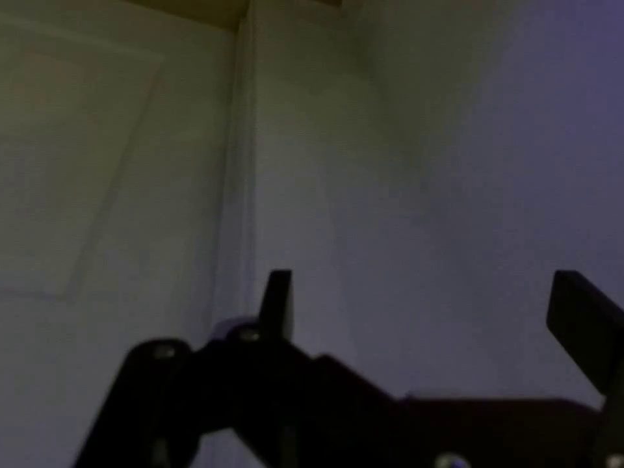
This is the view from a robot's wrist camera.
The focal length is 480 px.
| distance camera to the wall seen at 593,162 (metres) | 0.369 |
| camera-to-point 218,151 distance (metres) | 0.741 |
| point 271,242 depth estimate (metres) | 0.426 |
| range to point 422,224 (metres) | 0.545 |
